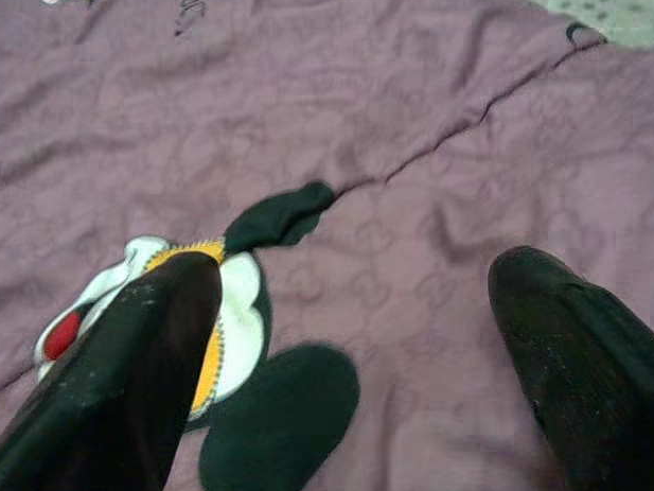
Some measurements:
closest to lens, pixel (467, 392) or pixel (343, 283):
Pixel (467, 392).
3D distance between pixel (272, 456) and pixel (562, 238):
0.11 m.
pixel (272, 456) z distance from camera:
0.13 m.
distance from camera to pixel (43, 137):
0.27 m.
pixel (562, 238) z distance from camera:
0.14 m.
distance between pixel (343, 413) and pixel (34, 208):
0.20 m.
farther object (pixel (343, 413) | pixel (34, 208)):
Pixel (34, 208).
